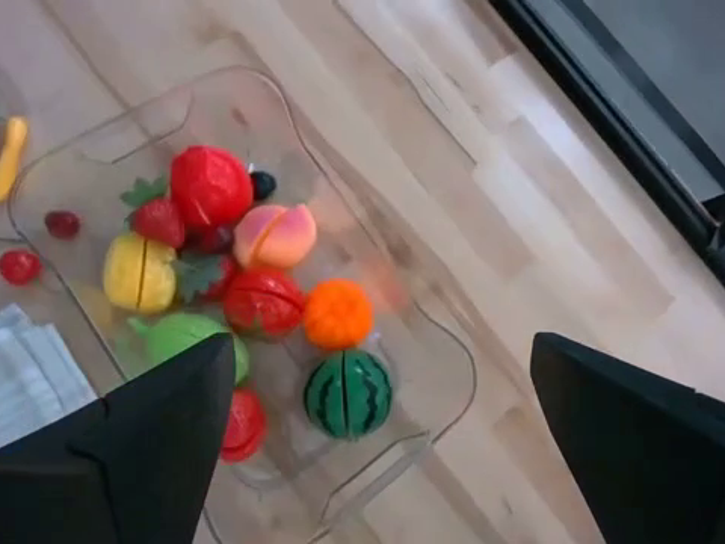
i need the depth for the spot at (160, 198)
32.9 cm
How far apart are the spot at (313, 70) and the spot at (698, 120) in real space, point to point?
175.1 cm
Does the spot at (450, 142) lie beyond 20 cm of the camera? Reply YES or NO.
YES
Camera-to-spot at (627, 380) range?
8.2 cm
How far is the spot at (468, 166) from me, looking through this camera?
44.1 cm
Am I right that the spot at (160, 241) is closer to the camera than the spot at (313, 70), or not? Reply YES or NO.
YES
